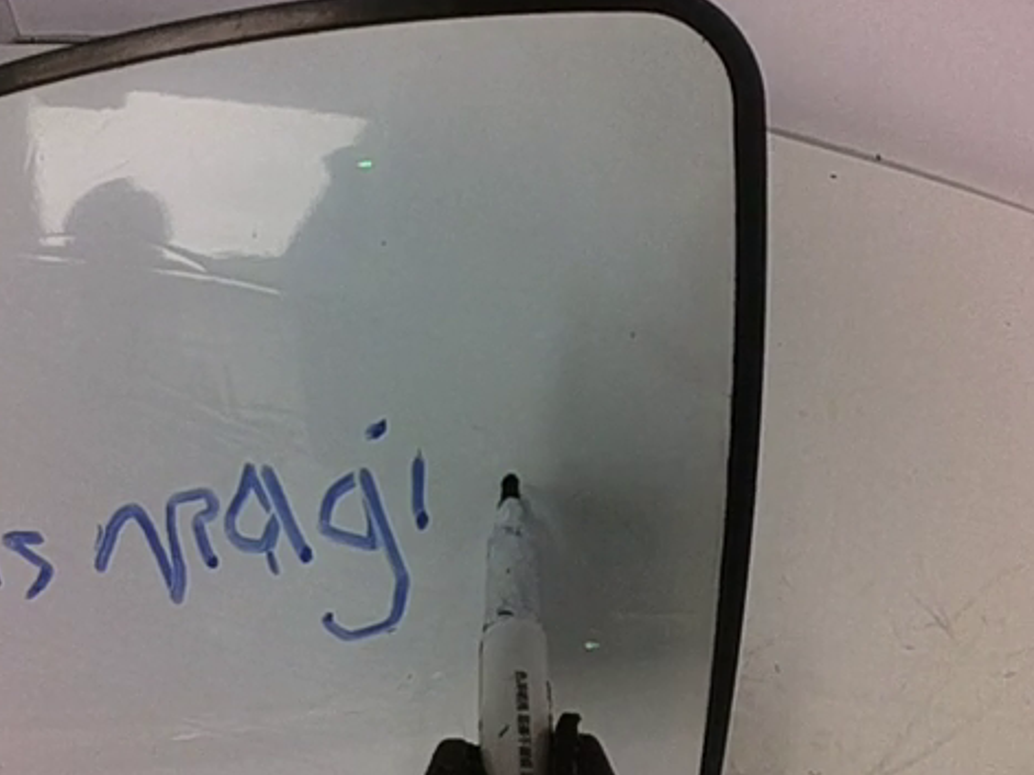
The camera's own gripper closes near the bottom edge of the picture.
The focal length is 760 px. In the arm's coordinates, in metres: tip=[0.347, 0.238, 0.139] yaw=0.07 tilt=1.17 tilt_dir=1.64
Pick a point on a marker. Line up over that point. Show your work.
Marker: pixel (517, 712)
Going straight down, the gripper lands at: (529, 771)
Error right in the image: about -0.002 m
Error up in the image: about 0.006 m
Image right, in the arm's axes = (cos(yaw), sin(yaw)) = (cos(0.07), sin(0.07)) = (0.998, 0.070)
Image up, in the arm's axes = (-sin(yaw), cos(yaw)) = (-0.070, 0.998)
Move = error right * image right + error up * image up = -0.002 * (0.998, 0.070) + 0.006 * (-0.070, 0.998) = (-0.002, 0.006) m
New position = tip + move = (0.347, 0.238) + (-0.002, 0.006) = (0.345, 0.244) m
Distance to move = sqrt((-0.002)^2 + 0.006^2) = 0.006 m
Lined up before the move (within 0.02 m)? 0.006 < 0.02, so yes
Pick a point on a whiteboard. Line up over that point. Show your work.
Whiteboard: pixel (205, 332)
Going straight down, the gripper lands at: (529, 771)
Error right in the image: about -0.052 m
Error up in the image: about 0.062 m
Image right, in the arm's axes = (cos(yaw), sin(yaw)) = (cos(0.07), sin(0.07)) = (0.998, 0.070)
Image up, in the arm's axes = (-sin(yaw), cos(yaw)) = (-0.070, 0.998)
Move = error right * image right + error up * image up = -0.052 * (0.998, 0.070) + 0.062 * (-0.070, 0.998) = (-0.056, 0.058) m
New position = tip + move = (0.347, 0.238) + (-0.056, 0.058) = (0.291, 0.296) m
Distance to move = sqrt((-0.056)^2 + 0.058^2) = 0.081 m
Lined up before the move (within 0.02 m)? 0.081 >= 0.02, so no
